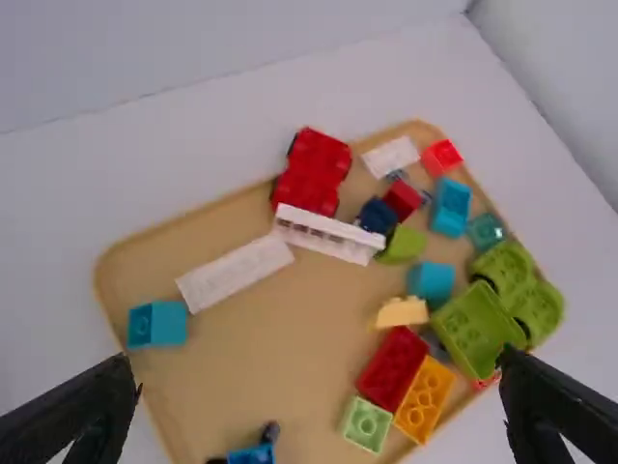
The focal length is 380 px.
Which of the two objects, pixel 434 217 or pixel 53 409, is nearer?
pixel 53 409

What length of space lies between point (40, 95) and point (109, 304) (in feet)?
0.628

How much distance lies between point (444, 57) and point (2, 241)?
0.525m

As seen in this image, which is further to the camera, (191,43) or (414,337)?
(191,43)

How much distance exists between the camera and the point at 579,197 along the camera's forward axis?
18.12 inches

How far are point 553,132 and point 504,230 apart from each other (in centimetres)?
19.6

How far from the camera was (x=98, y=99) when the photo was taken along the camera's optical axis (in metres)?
0.354

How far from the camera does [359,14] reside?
0.432 metres

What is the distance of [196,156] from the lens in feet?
1.206

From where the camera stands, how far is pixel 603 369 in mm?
381

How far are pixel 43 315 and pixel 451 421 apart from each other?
0.348 metres

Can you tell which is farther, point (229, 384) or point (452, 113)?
point (452, 113)

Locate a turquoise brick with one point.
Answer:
(163, 326)

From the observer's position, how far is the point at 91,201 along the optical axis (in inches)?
12.98

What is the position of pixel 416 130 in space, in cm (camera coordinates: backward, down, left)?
(-42.7, -12.0, -11.3)

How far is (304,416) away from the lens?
302 mm

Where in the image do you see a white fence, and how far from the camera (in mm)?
[329, 235], 338 mm

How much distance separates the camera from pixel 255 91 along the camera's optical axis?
41.1 centimetres

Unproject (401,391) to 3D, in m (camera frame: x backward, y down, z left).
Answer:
(-0.303, 0.126, -0.068)
